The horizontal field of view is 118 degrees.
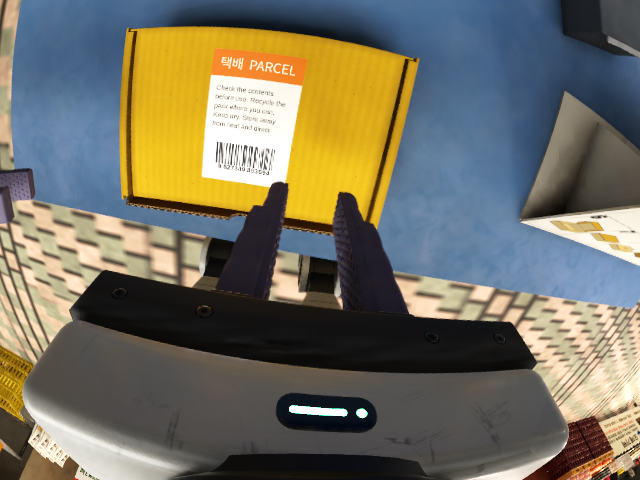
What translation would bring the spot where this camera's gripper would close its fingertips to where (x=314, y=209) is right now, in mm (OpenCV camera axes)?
(1, -3, 74)

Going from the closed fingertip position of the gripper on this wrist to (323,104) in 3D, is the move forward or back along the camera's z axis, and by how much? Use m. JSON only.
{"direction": "forward", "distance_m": 0.028}

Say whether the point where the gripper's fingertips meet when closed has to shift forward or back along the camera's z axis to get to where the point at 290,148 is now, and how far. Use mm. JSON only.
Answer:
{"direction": "forward", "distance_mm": 46}

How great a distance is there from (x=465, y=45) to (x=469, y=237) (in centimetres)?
24.1

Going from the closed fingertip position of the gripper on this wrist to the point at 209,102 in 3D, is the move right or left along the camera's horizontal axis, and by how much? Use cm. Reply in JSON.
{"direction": "left", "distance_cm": 8.6}

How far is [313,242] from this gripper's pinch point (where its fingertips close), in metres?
0.176

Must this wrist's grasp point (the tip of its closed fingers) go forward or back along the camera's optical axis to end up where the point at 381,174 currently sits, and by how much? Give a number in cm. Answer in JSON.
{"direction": "forward", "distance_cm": 5.6}

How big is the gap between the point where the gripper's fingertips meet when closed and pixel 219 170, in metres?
0.106

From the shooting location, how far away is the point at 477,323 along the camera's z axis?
8.4 centimetres

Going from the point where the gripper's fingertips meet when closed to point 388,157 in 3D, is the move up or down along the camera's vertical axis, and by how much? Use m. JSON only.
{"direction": "up", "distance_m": 0.046}

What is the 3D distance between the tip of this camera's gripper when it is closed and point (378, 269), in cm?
9.6

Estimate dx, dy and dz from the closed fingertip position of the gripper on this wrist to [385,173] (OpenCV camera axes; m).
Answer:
(0.063, -0.033, 0.054)

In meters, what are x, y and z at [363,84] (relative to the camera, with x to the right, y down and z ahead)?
(0.035, -0.125, 0.227)

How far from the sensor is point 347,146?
25.3 centimetres

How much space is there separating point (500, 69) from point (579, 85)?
5.49 inches

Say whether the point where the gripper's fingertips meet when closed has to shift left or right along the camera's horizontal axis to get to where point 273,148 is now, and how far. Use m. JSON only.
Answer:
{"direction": "left", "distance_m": 0.033}

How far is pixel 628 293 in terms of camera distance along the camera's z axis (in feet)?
1.499

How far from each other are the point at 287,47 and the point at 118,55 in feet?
0.732

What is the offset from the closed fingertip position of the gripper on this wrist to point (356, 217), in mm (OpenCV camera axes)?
(26, 12, -41)

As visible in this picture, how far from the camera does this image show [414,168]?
1.109 ft
